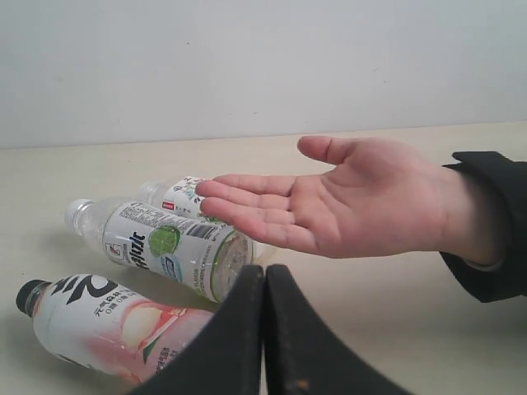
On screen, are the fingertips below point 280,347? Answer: No.
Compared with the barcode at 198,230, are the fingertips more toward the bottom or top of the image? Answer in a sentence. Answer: The fingertips are nearer the bottom of the image than the barcode at 198,230.
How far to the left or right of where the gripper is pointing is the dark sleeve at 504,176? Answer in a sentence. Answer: The left/right gap between the gripper fingers and the dark sleeve at 504,176 measures 134 mm right.
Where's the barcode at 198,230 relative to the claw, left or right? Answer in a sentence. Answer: Relative to my fingers, the barcode at 198,230 is on my left.
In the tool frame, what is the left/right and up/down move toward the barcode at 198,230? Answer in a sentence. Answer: Aligning the claw with the barcode at 198,230 in the gripper's frame takes 53 mm left and 85 mm down.
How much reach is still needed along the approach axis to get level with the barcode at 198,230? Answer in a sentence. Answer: The axial distance from the jaws to the barcode at 198,230 is 205 mm.
